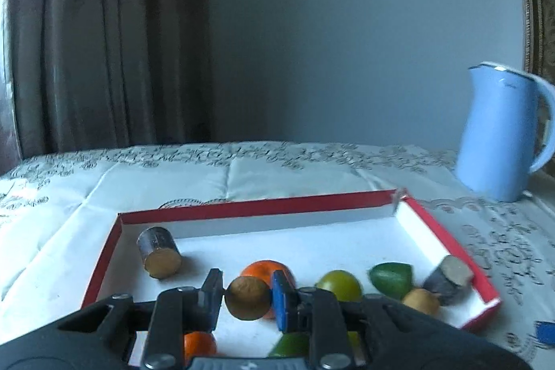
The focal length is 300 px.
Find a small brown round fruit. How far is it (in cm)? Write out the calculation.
Position in the image: (249, 297)
Edges: (248, 276), (248, 320)
Size in the image = 320 - 276 = 44 px
True size ≈ 2.2 cm
Depth = focal length × true size / size in the image = 300 × 2.2 / 44 = 15.0 cm
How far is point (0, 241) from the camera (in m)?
0.278
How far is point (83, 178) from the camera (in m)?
0.427
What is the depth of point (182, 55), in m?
1.052
